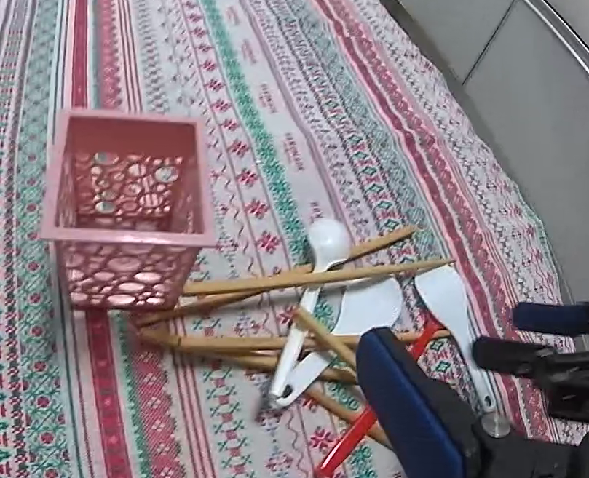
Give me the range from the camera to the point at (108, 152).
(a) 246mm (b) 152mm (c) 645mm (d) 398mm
(a)
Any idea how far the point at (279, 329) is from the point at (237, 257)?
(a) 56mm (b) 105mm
(a)
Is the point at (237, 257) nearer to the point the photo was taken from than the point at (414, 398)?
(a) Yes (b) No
(b)
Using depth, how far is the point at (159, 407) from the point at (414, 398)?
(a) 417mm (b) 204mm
(b)
